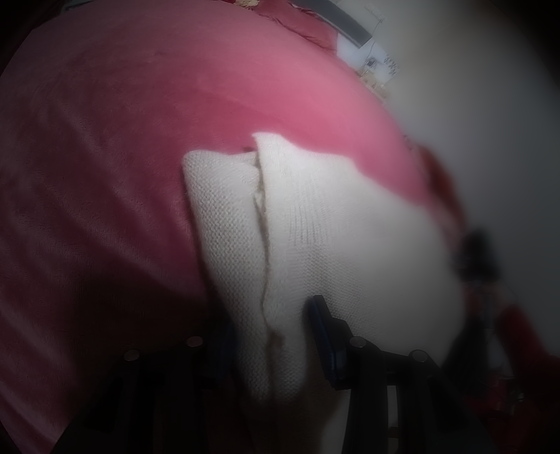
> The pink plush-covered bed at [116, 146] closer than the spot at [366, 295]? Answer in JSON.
{"answer": true}
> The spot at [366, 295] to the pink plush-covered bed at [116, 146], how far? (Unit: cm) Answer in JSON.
{"answer_cm": 21.4}
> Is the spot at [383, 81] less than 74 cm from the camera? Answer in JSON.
{"answer": false}
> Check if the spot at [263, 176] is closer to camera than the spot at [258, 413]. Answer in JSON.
{"answer": false}
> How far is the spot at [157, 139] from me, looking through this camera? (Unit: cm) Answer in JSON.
{"answer_cm": 12.6}
